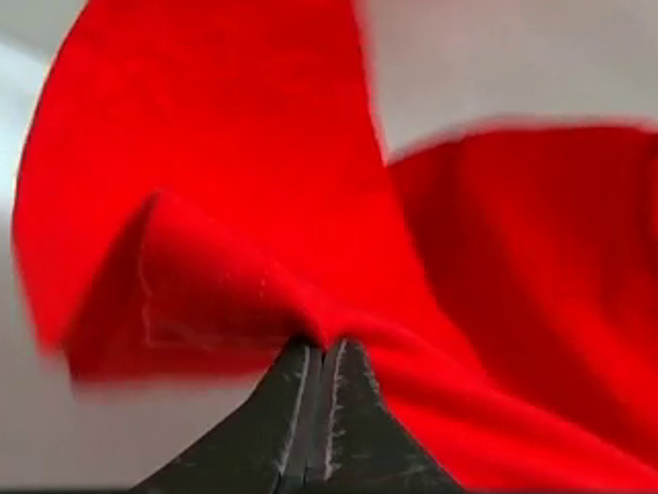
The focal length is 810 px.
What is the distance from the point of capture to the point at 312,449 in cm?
9.3

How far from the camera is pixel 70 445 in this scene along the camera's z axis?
58.3cm

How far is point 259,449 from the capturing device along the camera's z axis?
92 mm

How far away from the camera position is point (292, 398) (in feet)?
0.36

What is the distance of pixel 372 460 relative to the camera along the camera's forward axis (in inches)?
3.45

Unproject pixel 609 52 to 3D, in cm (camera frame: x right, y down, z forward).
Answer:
(24.7, -17.1, 70.2)

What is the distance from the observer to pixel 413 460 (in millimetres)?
88

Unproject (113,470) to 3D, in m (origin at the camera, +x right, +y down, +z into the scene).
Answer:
(-0.160, 0.166, 0.599)

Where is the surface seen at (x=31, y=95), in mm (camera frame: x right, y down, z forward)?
(-235, -120, 648)

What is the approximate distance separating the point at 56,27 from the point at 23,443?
32.8 centimetres

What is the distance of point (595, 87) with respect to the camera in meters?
0.75

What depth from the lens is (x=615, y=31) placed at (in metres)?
0.68

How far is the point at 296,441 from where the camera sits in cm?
9.4

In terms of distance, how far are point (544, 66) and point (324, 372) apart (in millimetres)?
652
